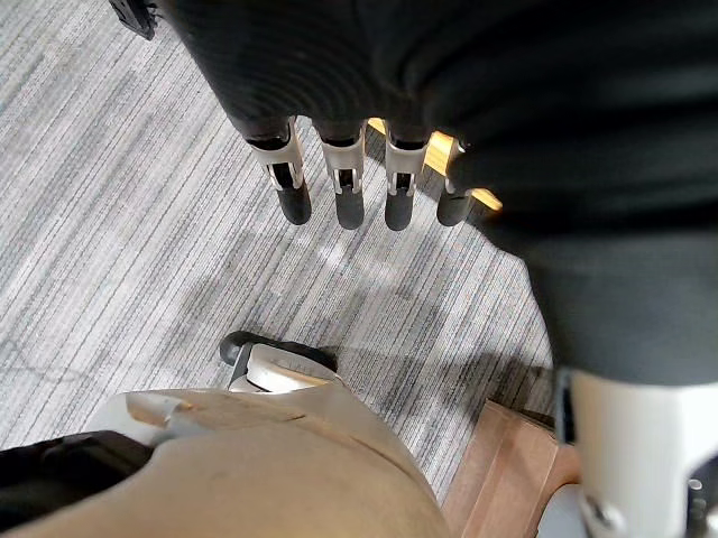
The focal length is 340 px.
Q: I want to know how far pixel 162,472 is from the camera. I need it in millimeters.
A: In this image, the depth of pixel 162,472 is roughly 77 millimeters.
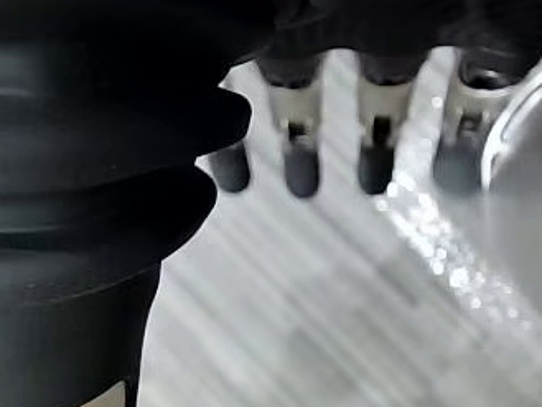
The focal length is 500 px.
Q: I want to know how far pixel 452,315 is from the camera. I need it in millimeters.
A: In this image, the depth of pixel 452,315 is roughly 551 millimeters.
